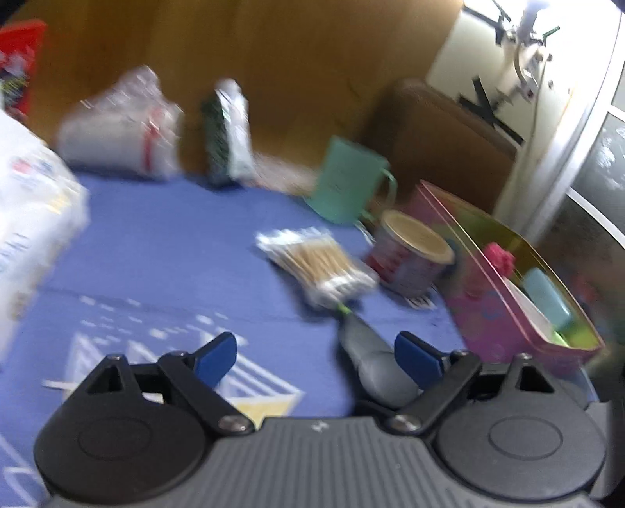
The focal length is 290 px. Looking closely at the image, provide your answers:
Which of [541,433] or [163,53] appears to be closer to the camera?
[541,433]

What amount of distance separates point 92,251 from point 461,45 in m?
0.561

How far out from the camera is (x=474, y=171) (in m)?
0.475

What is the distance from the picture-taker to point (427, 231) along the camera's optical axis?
12.12 inches

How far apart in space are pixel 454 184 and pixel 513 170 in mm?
175

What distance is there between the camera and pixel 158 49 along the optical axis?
25.4 centimetres

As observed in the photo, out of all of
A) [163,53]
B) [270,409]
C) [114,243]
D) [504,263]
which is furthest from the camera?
[504,263]

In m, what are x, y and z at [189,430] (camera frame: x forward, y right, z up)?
(0.054, -0.030, -0.037)

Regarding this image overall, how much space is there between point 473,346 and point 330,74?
386 mm

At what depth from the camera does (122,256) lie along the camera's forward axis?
0.595 feet

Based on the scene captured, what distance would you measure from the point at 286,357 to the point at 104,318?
0.391 ft

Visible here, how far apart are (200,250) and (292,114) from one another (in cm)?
26.0

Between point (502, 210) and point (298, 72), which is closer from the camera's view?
point (298, 72)

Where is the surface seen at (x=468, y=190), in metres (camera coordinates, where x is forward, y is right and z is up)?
(0.500, 0.290, 0.149)

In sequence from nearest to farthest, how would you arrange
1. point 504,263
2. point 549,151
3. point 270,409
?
point 270,409, point 504,263, point 549,151

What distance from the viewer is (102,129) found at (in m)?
0.223

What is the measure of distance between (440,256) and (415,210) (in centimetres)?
14.9

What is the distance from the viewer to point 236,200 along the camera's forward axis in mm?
312

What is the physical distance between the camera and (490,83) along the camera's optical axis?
0.382m

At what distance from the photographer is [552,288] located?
1.254ft

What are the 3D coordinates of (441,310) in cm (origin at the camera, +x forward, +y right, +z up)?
(28.3, 12.8, -4.5)

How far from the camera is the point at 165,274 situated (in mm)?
188

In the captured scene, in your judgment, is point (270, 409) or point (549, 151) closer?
point (270, 409)
